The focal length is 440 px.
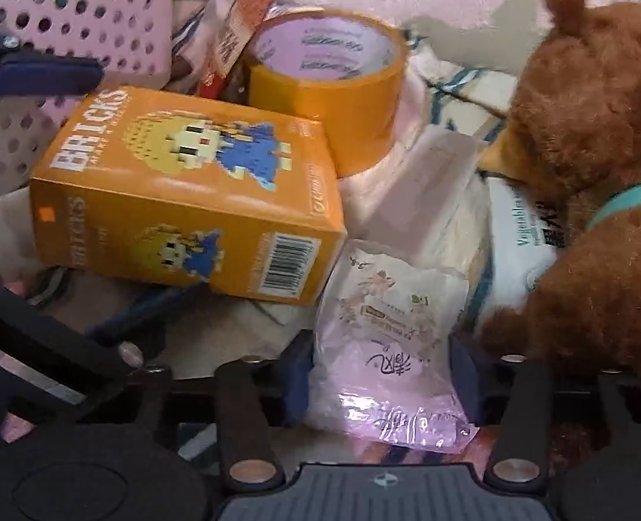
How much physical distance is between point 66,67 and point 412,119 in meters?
0.200

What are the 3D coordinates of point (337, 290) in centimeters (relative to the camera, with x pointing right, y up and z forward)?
(0.6, -1.0, 15.2)

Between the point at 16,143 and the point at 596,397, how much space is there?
0.259 metres

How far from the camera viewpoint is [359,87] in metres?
0.196

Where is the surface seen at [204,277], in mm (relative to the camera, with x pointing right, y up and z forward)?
(-42, -6, 160)

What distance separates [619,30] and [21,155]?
0.288 metres

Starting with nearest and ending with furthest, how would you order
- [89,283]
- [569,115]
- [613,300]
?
[613,300] → [569,115] → [89,283]

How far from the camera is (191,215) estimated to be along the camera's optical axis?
14.2 centimetres

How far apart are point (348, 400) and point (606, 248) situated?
8.9 centimetres

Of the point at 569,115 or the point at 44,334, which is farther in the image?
the point at 569,115

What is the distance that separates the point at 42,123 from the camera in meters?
0.200

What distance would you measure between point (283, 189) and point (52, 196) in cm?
8.2

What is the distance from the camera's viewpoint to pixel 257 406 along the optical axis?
3.22 inches

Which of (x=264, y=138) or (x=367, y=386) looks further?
(x=264, y=138)

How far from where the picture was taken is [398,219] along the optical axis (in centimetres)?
21.4

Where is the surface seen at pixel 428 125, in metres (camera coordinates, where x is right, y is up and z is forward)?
(0.066, 0.083, 0.262)

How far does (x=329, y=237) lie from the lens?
0.154 meters

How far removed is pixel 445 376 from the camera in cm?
13.7

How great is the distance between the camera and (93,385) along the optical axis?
10.8cm

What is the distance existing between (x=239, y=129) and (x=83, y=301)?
97mm

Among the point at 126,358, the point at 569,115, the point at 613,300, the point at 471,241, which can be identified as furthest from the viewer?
the point at 471,241

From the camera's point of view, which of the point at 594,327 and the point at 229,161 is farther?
the point at 229,161

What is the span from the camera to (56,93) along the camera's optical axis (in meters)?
0.153
